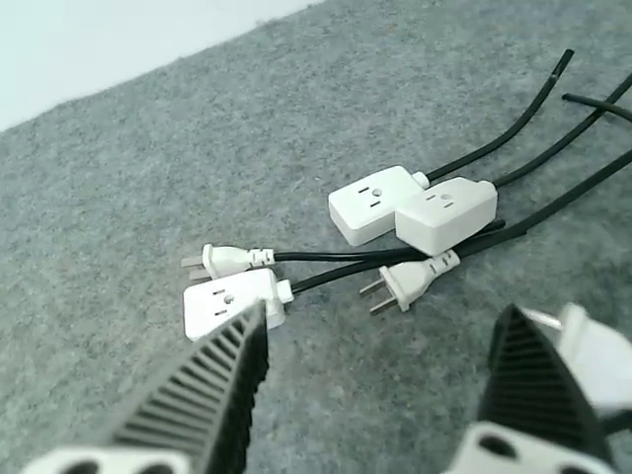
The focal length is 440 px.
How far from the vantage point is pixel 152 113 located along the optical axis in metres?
0.349

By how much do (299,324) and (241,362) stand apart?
135mm

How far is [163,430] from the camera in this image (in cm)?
7.9

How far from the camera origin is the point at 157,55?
375mm

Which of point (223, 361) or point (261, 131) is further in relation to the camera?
point (261, 131)

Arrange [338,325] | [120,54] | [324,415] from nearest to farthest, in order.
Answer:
[324,415], [338,325], [120,54]

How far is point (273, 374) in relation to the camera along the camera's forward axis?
0.219 m

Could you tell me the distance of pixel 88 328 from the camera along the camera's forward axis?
25.5cm

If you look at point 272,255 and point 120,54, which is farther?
point 120,54

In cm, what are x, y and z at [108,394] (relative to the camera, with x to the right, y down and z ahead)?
(-10.7, 8.1, 23.1)

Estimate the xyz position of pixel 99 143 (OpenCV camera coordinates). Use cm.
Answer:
(-16.5, -7.2, 34.3)

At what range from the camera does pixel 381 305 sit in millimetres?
223

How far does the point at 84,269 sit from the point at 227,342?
215 millimetres

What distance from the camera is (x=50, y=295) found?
27.3cm

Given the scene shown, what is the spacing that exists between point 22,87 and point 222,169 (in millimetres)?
196

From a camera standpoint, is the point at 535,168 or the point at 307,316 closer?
the point at 307,316

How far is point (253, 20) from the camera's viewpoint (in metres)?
0.379

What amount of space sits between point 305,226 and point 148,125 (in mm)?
165

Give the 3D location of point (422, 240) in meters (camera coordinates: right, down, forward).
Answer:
(0.053, 0.001, 0.220)

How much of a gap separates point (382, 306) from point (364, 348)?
2.2 cm

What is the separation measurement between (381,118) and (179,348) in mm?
191

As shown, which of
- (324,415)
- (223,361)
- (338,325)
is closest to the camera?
(223,361)

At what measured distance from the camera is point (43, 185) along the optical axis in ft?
1.079
